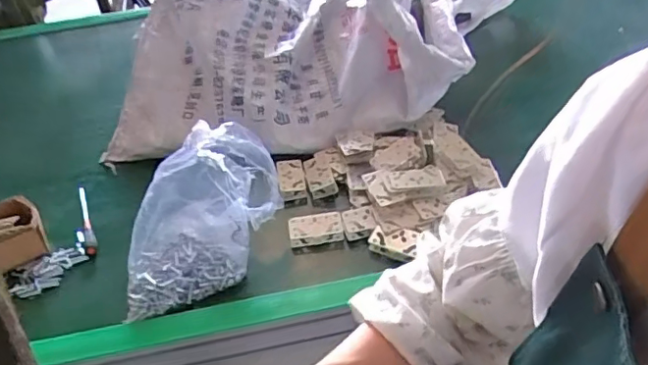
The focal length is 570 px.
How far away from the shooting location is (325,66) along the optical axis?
1051 millimetres

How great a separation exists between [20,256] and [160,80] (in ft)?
1.279

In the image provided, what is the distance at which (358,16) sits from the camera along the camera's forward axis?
1.045m

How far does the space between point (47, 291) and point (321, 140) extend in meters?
0.483

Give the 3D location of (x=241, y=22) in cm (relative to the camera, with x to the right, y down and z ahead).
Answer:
(-15.2, -29.4, 103.6)

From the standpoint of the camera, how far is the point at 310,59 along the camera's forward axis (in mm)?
1050

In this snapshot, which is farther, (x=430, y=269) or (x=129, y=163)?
(x=129, y=163)

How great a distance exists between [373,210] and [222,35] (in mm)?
436

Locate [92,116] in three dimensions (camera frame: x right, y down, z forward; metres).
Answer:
(-0.479, -0.137, 1.171)

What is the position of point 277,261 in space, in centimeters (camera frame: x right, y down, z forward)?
(-6.7, 11.3, 81.0)

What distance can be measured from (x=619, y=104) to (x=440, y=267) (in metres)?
0.212

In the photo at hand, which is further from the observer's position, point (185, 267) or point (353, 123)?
point (353, 123)

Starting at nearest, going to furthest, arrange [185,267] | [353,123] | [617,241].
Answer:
[617,241] → [185,267] → [353,123]

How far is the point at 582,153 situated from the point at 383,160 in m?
0.648

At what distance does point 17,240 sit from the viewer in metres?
0.824

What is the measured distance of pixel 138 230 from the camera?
30.71 inches

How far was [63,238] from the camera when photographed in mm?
888

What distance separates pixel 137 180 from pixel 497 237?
741 millimetres

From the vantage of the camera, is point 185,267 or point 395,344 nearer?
point 395,344

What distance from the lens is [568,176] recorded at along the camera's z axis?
0.840 ft

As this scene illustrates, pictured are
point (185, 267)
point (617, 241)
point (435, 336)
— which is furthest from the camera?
point (185, 267)

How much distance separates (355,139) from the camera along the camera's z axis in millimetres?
933

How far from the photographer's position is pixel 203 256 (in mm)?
778
